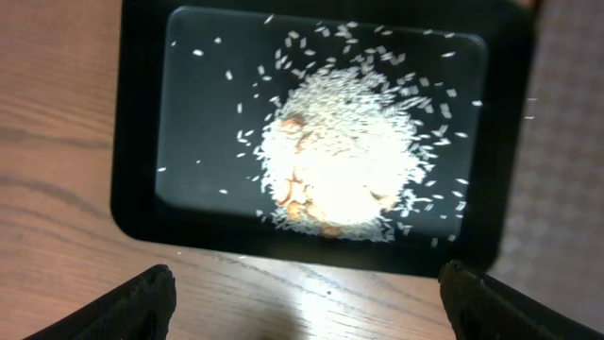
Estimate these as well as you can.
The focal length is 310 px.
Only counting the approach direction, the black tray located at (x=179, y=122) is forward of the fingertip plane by 7 inches.
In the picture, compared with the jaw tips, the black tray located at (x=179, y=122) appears higher.
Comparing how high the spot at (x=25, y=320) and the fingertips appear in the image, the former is lower.
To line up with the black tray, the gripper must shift left.
